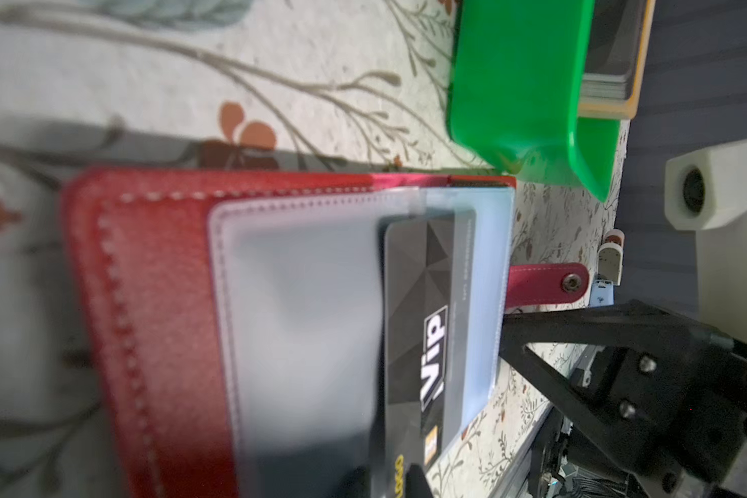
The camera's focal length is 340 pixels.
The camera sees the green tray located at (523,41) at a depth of 93 mm.
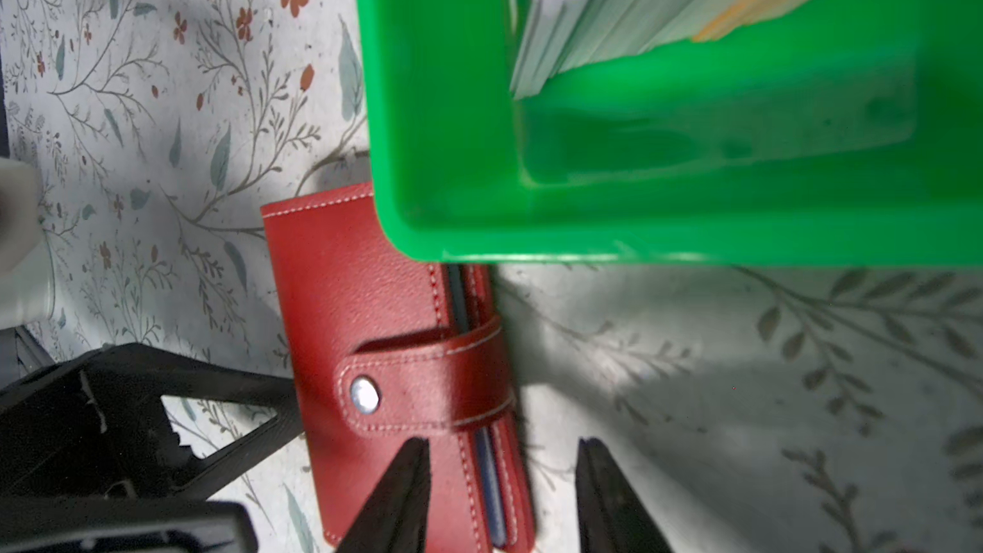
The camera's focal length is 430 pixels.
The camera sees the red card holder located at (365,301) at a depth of 118 mm.
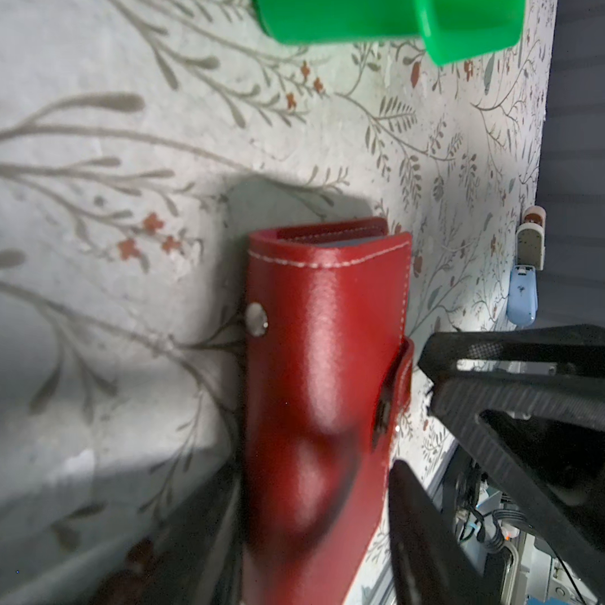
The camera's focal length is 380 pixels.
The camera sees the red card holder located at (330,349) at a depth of 79 mm.
